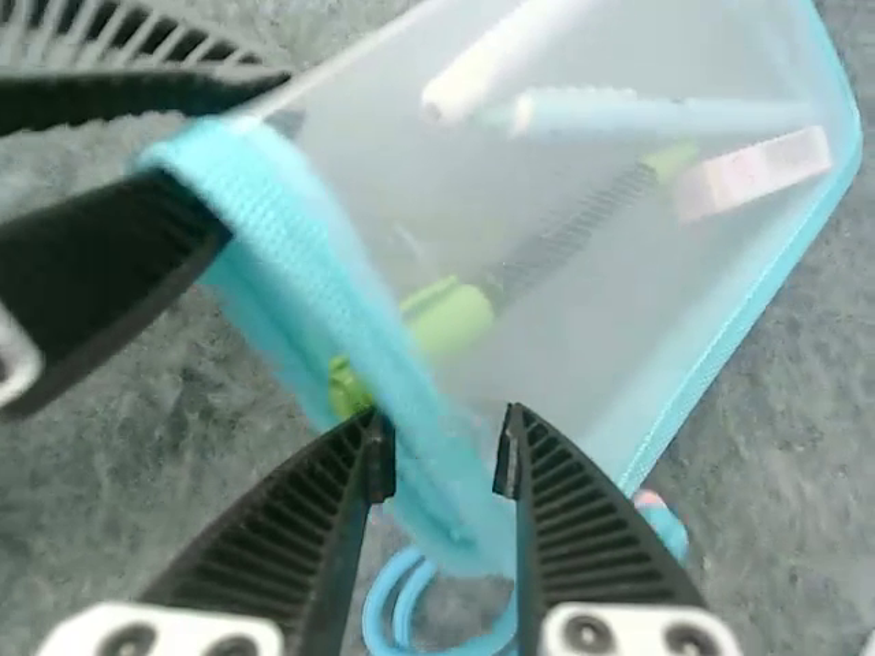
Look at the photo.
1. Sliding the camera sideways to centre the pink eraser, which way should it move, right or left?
right
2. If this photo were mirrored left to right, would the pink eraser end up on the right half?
no
